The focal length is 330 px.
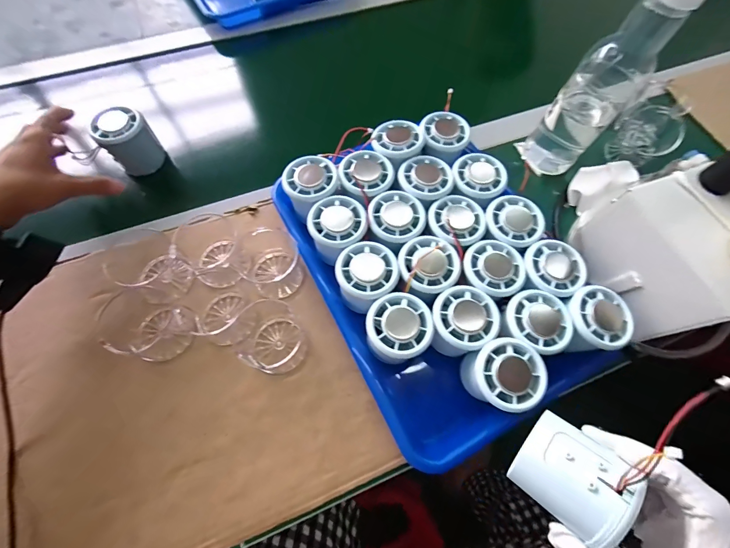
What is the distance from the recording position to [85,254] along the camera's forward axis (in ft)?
1.182

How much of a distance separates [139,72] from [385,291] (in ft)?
2.038

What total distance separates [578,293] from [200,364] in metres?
0.363

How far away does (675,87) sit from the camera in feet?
1.906

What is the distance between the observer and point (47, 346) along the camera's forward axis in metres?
0.324

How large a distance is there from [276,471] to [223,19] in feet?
2.111

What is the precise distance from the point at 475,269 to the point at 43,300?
431 mm

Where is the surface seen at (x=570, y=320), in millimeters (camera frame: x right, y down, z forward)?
(182, 41, 294)

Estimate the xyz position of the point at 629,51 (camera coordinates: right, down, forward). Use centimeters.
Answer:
(24.7, -20.8, 31.0)

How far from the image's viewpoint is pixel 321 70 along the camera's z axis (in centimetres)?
79.9

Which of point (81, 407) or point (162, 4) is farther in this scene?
point (162, 4)

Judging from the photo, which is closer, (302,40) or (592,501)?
(592,501)

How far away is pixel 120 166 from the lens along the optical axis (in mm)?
418

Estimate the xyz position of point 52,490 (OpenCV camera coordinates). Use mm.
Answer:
(-262, 182, 279)

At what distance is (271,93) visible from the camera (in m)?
0.768

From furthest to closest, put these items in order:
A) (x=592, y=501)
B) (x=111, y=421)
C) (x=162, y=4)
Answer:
1. (x=162, y=4)
2. (x=111, y=421)
3. (x=592, y=501)

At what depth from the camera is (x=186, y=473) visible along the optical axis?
0.288 m

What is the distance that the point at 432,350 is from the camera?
33.1 cm

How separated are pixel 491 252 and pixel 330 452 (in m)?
0.237

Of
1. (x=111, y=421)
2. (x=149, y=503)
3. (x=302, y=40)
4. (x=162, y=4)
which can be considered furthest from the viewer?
(x=302, y=40)

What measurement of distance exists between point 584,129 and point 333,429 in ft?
1.358

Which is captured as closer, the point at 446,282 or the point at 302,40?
the point at 446,282

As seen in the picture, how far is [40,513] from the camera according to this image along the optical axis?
27.1 cm
